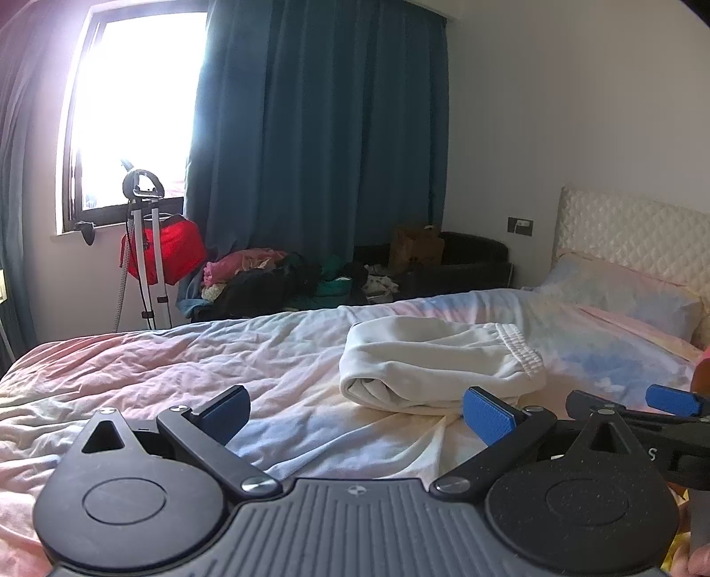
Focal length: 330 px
- Tell me how far it is between point [349, 216] and the pastel bed sheet at pixel [222, 355]. Answer in meters.
- 1.4 m
- Tell me how far it is between the cream-white garment at pixel [437, 362] and the red bag at pixel [173, 253]. Answer in meters.
- 1.2 m
- Tell me how far it is between the white stand at pixel [139, 240] and point [305, 102]. Answer in meters.
- 1.2 m
